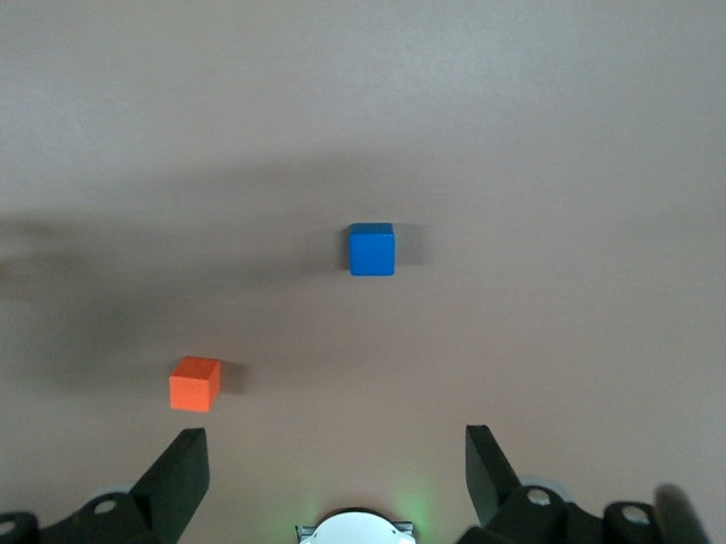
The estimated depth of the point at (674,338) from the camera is 576 millimetres.
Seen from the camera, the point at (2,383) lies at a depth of 615 millimetres.
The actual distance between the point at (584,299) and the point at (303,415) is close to 412 millimetres.
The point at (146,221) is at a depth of 530 millimetres.
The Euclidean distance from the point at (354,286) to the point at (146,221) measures 265 millimetres.
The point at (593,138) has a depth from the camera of 490 millimetres.
